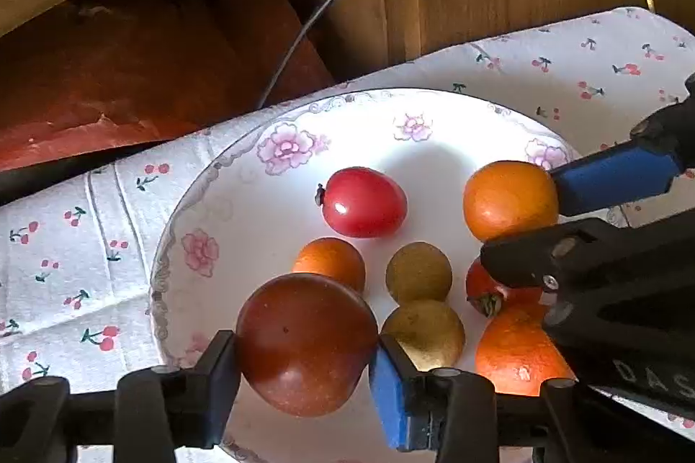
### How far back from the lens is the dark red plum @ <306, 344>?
13.4 centimetres

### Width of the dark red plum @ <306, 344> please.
3.7 centimetres

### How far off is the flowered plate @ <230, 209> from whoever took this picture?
23.0 centimetres

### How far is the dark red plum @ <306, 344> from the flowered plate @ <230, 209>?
10.8 centimetres

